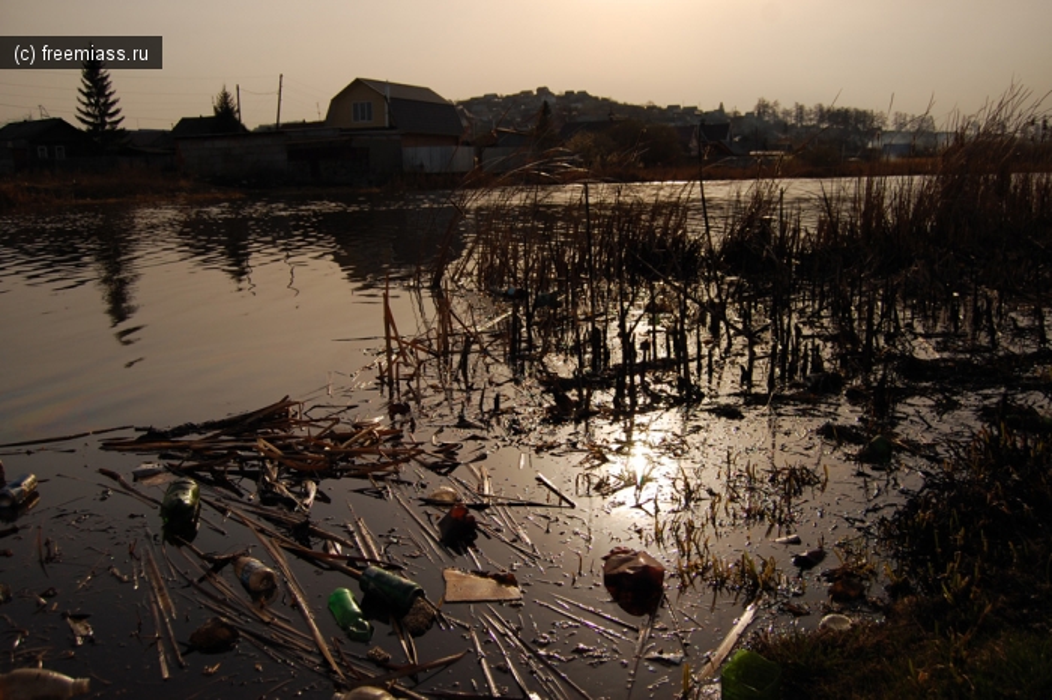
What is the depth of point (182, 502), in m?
3.209
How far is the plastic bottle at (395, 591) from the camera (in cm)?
262.5
